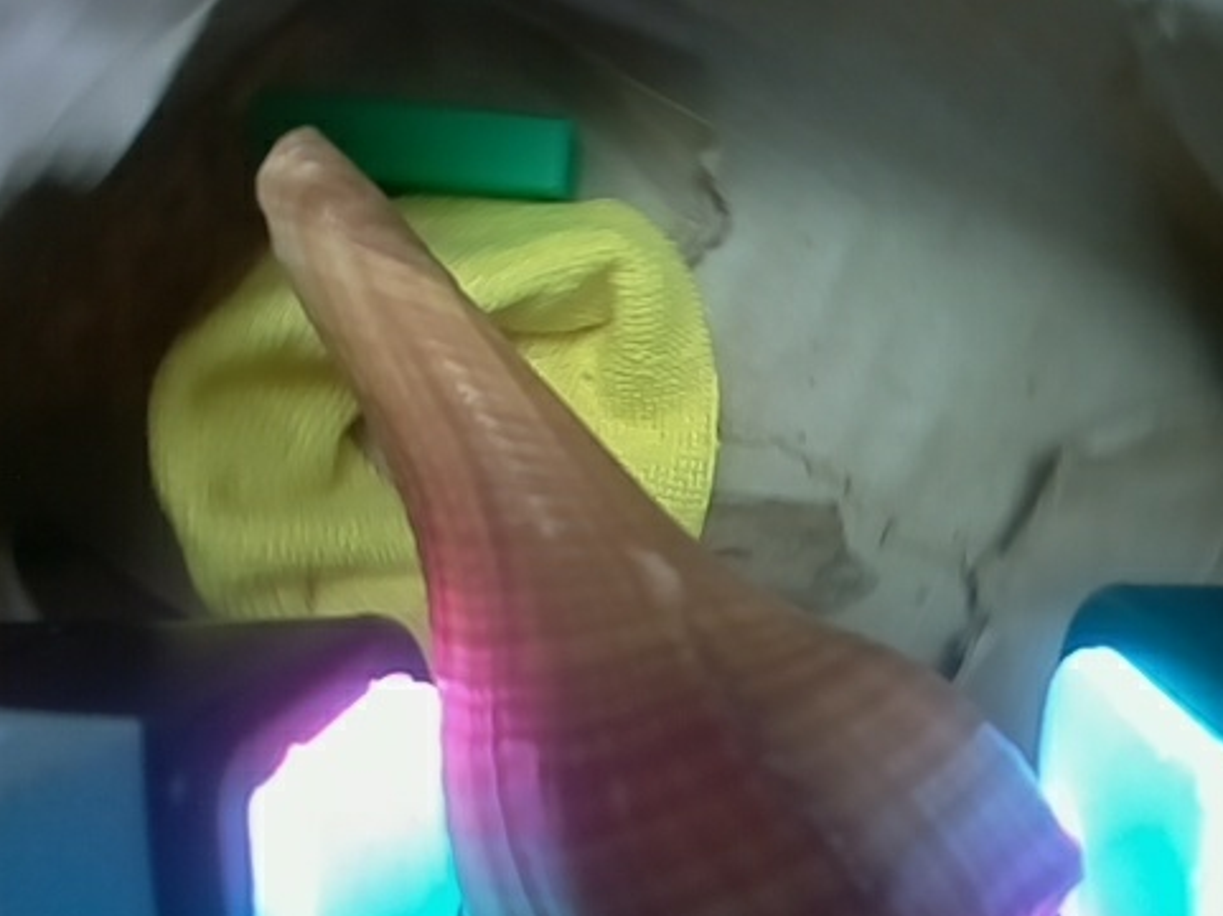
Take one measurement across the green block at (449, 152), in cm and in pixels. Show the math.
True size: about 6.5 cm
Edges: (253, 133), (579, 166)
Size in pixels = sqrt((579 - 253)^2 + (166 - 133)^2) = 328 px
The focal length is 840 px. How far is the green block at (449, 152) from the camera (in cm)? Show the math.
Depth = focal length * true size / size in pixels = 840 * 6.5 / 328 = 16.6 cm
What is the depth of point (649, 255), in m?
0.153
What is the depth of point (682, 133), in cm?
19.3
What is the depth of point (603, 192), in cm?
19.2
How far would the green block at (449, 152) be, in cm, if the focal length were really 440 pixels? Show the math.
Depth = focal length * true size / size in pixels = 440 * 6.5 / 328 = 8.7 cm
